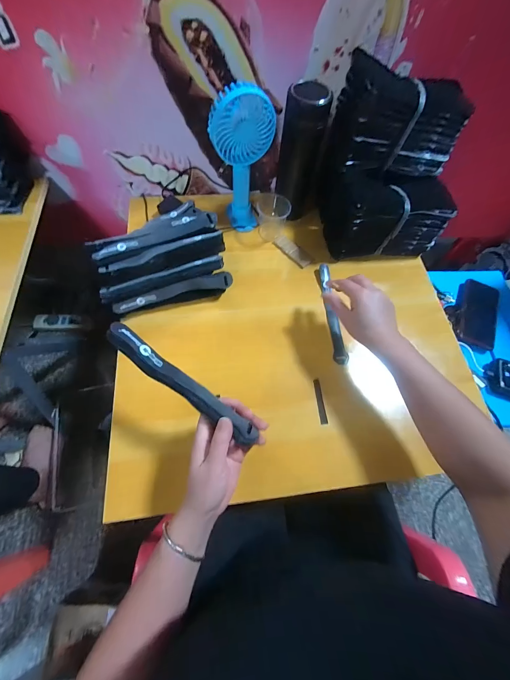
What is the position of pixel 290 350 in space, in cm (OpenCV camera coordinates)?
(6.3, 1.8, 46.6)

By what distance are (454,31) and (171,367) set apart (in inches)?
64.03

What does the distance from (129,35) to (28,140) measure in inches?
11.09

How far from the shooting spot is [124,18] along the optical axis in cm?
39.4

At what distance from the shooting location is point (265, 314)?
19.14 inches

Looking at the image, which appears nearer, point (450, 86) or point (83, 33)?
point (83, 33)

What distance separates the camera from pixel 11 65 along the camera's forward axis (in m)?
0.430

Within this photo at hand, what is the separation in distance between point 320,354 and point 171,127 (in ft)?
1.703

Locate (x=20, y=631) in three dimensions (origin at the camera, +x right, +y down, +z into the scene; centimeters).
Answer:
(-65.2, 81.3, 74.3)

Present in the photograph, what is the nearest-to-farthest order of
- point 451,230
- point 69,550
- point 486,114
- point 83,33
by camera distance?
point 83,33 < point 69,550 < point 486,114 < point 451,230

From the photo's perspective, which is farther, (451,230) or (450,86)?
(451,230)

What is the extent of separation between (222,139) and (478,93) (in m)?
1.257

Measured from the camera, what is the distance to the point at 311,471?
0.414 metres

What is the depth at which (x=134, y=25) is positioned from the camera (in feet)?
1.314

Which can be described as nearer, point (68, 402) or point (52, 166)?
point (52, 166)

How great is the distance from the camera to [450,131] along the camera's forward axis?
1.612 ft

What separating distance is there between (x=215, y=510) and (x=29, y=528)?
880mm

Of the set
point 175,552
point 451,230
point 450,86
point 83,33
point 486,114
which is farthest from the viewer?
point 451,230

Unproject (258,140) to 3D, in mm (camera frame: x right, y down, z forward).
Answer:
(6, -343, 460)

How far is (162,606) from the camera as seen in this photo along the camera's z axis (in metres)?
0.273

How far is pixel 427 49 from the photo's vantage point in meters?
1.086

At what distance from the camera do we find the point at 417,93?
1.456 ft

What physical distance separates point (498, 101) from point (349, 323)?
4.231 feet
